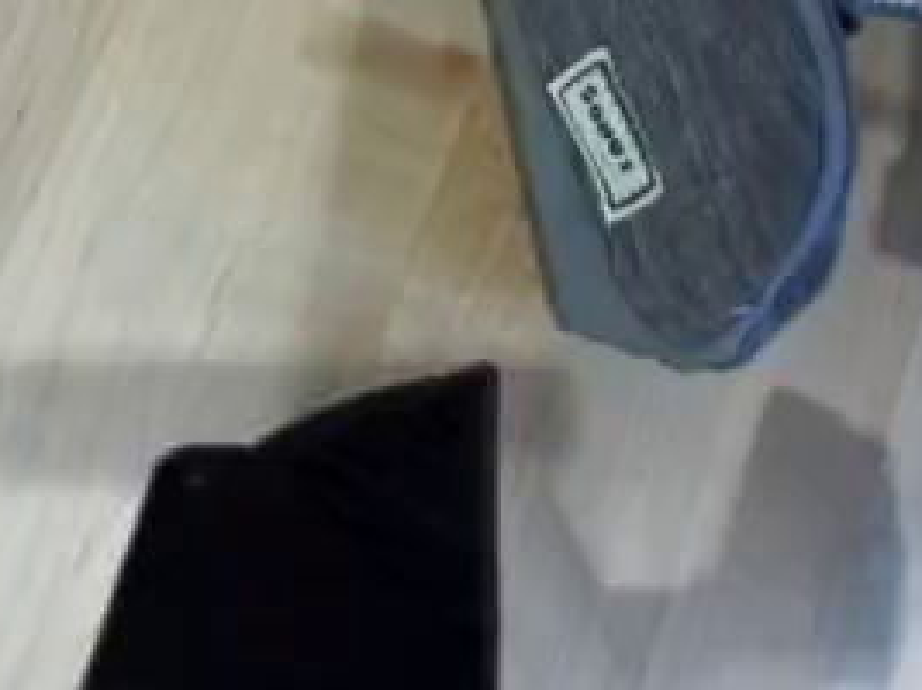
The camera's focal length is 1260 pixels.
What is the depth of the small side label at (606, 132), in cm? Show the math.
Actual size ~ 3.7 cm
Edge pixels: (577, 67), (640, 209)
Size in the image = sqrt((640 - 577)**2 + (209 - 67)**2) = 155 px
Depth = focal length * actual size / size in the image = 1260 * 3.7 / 155 = 30.1 cm
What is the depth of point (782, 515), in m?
0.330
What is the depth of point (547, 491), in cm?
31.9
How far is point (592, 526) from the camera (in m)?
0.320
